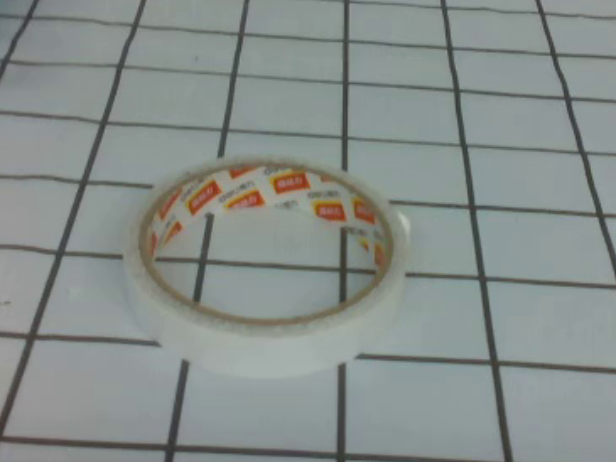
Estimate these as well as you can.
distance from point (502, 397) to point (267, 193) (cm)? Return JSON. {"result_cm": 12.3}
distance from point (615, 134) to point (468, 117) (cm)? Return JSON. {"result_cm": 6.4}
distance from point (54, 171) to point (117, 363) (cm)? Return JSON. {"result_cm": 10.5}
What distance separates point (502, 397) from the camera (cm)? Return JSON. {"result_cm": 31.7}
